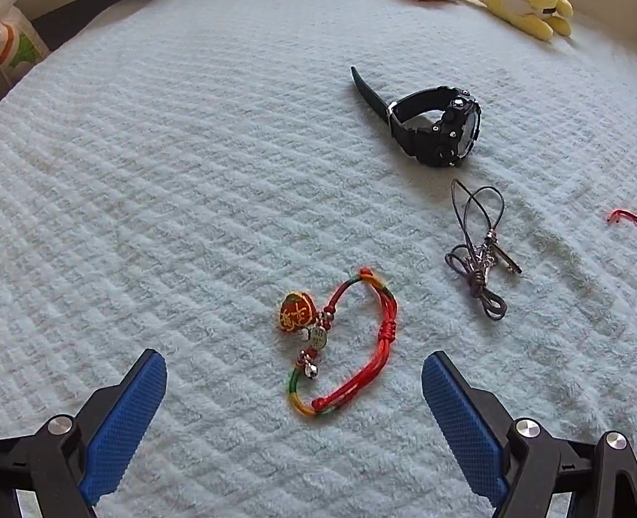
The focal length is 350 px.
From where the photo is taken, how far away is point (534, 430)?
0.224ft

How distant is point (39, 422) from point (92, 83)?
385 millimetres

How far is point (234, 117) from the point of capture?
270mm

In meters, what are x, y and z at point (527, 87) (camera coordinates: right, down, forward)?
(0.248, -0.198, 0.325)

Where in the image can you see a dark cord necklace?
(482, 246)

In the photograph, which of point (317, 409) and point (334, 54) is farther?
point (334, 54)

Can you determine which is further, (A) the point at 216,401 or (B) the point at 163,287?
(B) the point at 163,287

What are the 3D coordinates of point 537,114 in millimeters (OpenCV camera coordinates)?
(231, -149, 294)

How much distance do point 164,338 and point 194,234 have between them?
68 mm

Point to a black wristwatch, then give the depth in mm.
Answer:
(438, 122), 221 mm

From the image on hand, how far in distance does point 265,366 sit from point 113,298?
9.9cm

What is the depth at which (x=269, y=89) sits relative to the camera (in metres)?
0.294

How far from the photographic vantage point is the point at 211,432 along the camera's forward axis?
0.464 feet

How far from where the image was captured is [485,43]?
390 millimetres

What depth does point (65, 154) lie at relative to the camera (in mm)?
251

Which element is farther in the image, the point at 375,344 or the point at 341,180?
the point at 341,180

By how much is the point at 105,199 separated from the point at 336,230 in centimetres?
16.8

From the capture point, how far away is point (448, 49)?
36.7cm

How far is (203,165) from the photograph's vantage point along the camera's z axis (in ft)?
0.780

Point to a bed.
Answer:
(122, 171)
